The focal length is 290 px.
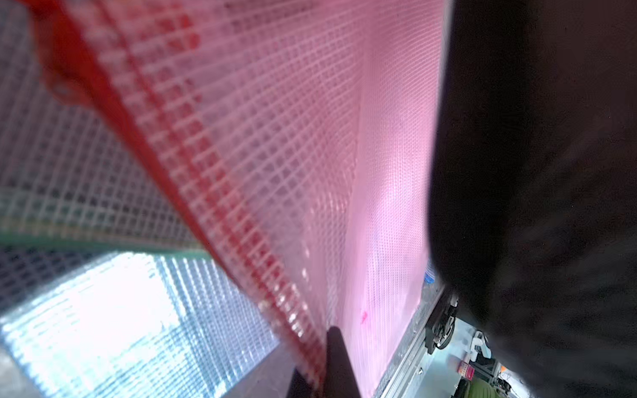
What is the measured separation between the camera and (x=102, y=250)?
9.0 centimetres

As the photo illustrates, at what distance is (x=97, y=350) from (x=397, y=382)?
1.223 ft

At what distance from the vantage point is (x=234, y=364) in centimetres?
15.0

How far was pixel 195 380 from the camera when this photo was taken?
134mm

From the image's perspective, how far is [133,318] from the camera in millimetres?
104

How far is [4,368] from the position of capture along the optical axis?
0.083 metres

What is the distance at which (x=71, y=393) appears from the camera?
0.318ft

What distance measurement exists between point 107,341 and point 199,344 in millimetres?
38

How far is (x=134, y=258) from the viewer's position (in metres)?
0.098

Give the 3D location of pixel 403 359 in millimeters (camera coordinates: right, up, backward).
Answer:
(110, -191, -377)

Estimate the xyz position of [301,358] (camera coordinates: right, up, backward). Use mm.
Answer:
(-5, -41, -82)

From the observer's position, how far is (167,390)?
124 millimetres

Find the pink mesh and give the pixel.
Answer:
[270,103]
